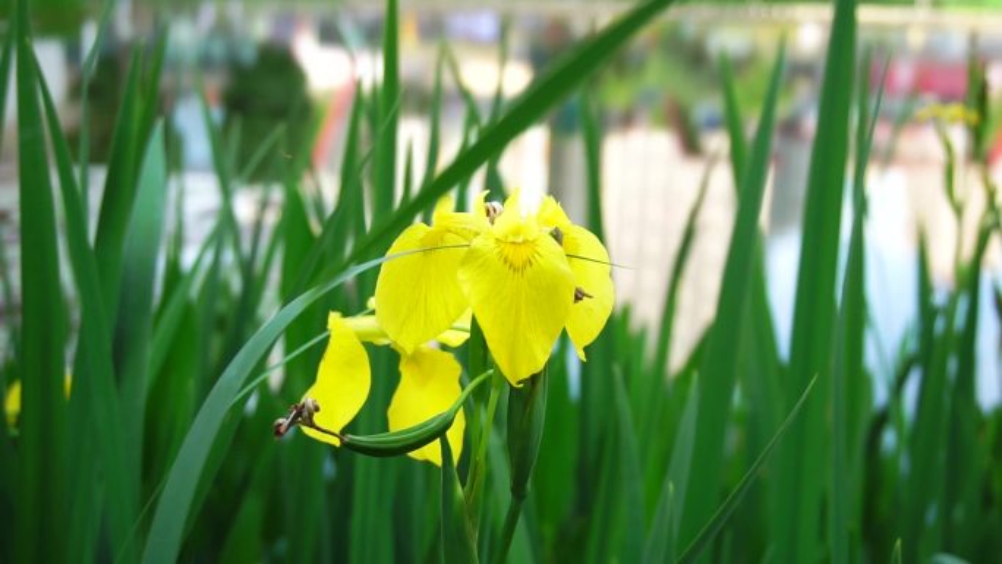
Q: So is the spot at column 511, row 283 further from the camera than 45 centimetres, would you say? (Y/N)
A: Y
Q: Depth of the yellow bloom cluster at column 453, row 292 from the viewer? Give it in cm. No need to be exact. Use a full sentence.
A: From the look of it, the yellow bloom cluster at column 453, row 292 is 63 centimetres from the camera.
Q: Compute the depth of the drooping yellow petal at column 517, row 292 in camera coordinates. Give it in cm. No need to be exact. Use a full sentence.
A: In this image, the depth of the drooping yellow petal at column 517, row 292 is roughly 60 centimetres.
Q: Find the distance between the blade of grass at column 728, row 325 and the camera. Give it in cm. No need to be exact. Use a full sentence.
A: The blade of grass at column 728, row 325 has a depth from the camera of 82 centimetres.
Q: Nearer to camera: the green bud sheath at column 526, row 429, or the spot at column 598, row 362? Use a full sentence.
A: Between the green bud sheath at column 526, row 429 and the spot at column 598, row 362, the one more in the foreground is the green bud sheath at column 526, row 429.
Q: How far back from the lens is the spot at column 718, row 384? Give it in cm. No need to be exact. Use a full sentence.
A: From where the picture was taken, the spot at column 718, row 384 is about 82 centimetres away.
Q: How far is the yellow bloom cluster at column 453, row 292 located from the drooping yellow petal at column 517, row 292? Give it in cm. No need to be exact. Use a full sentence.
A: In the real scene, the yellow bloom cluster at column 453, row 292 and the drooping yellow petal at column 517, row 292 are separated by 4 centimetres, point to point.
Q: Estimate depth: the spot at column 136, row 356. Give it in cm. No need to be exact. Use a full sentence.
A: The spot at column 136, row 356 is at a depth of 78 centimetres.
